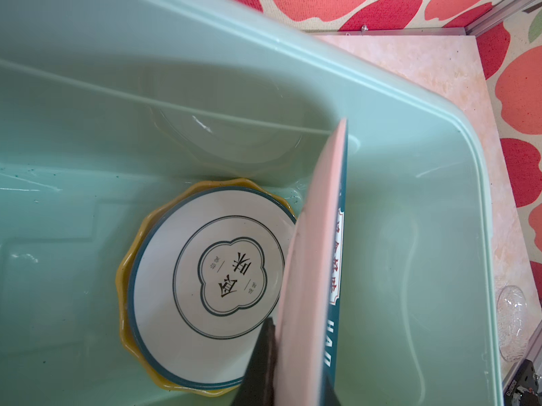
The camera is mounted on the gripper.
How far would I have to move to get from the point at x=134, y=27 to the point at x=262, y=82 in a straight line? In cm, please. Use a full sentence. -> The 3D distance between the point at x=134, y=27 and the point at x=262, y=82 comes to 4.9 cm.
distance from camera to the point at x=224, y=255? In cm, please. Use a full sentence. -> The distance from the camera to the point at x=224, y=255 is 24.1 cm.
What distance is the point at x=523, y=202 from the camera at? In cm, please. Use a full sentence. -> The range from the camera to the point at x=523, y=202 is 57.5 cm.
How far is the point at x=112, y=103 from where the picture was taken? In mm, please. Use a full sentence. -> The distance from the camera to the point at x=112, y=103 is 118 mm.
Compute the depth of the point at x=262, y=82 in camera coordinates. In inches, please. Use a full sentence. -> Seen from the camera, the point at x=262, y=82 lies at a depth of 4.0 in.
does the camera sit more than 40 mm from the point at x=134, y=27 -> yes
